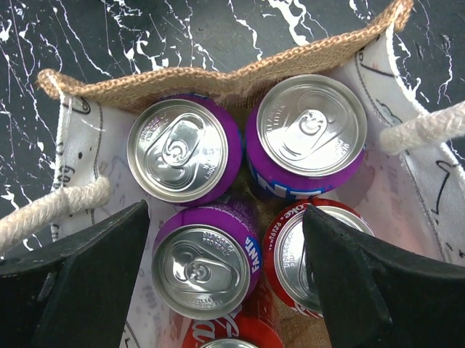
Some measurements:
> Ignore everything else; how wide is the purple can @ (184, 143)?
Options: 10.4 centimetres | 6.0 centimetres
6.0 centimetres
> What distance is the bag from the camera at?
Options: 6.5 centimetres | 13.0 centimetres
13.0 centimetres
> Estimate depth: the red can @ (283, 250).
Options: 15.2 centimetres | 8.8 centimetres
15.2 centimetres
